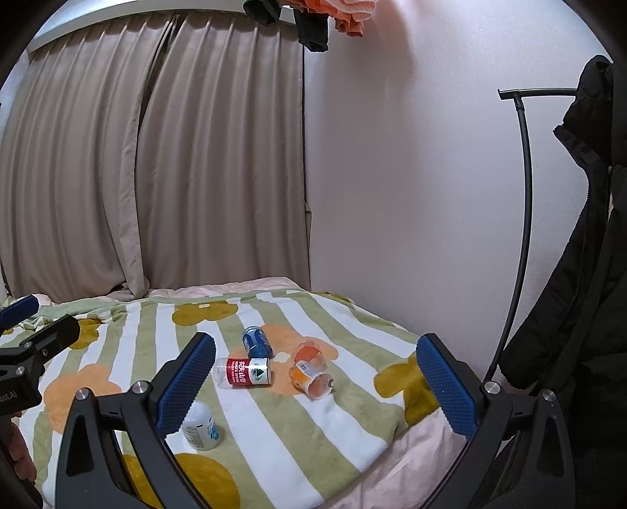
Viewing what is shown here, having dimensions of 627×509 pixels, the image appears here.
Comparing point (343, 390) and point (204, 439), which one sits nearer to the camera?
point (204, 439)

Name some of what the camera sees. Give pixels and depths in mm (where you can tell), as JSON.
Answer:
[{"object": "black coat", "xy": [579, 274]}, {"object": "rack", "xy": [528, 195]}, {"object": "orange cup", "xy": [311, 376], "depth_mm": 415}, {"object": "red-labelled cup", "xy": [243, 371], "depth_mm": 448}, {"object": "blue cup", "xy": [256, 343], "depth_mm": 562}]

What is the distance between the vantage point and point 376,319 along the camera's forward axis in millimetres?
732

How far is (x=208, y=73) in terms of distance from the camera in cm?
96.6

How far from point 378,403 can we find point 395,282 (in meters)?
0.555

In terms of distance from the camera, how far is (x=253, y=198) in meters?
1.292

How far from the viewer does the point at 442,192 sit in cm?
65.7

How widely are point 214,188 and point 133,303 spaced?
725mm

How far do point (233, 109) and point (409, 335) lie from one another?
54.98 inches

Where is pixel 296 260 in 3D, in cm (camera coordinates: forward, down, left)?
(141.7, -2.6, 10.9)

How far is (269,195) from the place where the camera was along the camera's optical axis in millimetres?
1303

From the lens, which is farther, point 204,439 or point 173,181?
point 173,181

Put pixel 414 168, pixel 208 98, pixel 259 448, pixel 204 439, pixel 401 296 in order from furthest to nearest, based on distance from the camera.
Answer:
pixel 208 98 > pixel 401 296 > pixel 414 168 > pixel 259 448 > pixel 204 439

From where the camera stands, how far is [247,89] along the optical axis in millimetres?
1085

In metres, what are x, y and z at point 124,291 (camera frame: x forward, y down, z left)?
(0.850, 0.125, 0.884)

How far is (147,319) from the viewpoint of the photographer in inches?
26.81

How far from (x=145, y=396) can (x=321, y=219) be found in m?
1.233

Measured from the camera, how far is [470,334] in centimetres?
60.8
